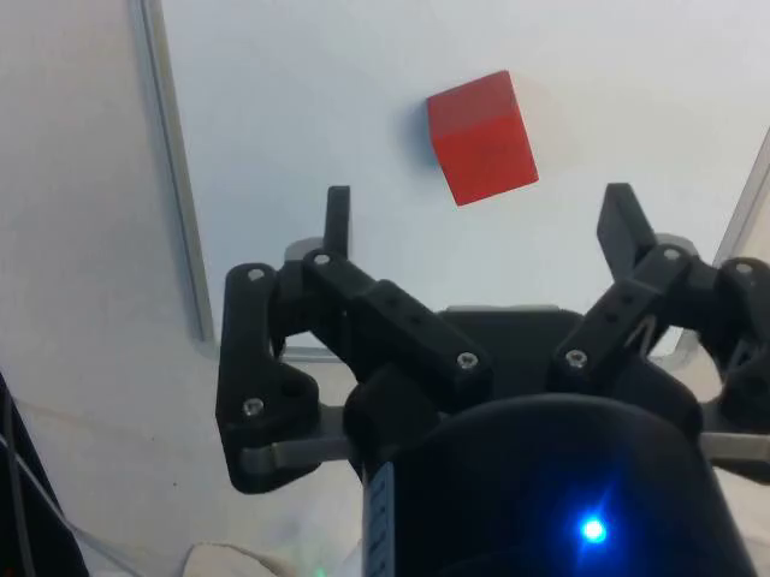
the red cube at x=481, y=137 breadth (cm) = 4.9
